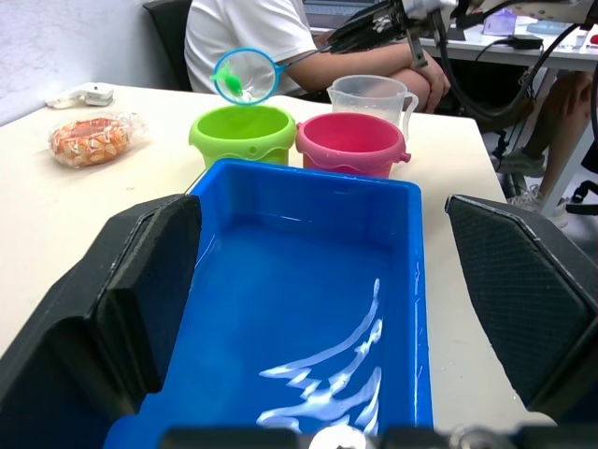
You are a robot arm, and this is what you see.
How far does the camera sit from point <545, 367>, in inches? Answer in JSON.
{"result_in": 2.5}
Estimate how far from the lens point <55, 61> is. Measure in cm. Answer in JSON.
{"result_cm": 68.0}
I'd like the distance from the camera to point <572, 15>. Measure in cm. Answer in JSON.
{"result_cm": 31.7}
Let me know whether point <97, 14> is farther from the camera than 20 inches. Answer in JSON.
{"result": true}
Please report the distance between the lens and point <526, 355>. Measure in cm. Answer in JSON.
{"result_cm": 6.7}
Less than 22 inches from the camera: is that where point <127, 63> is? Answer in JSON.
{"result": false}
